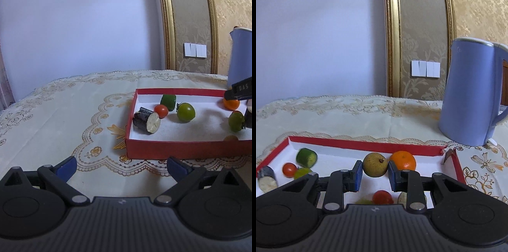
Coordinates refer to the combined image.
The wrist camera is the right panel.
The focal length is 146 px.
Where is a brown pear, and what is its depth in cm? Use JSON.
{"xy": [374, 164], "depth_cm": 12.6}
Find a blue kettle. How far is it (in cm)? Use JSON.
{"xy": [475, 93], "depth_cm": 23.1}
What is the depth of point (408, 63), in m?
0.72
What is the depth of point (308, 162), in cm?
22.1
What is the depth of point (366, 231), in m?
0.04
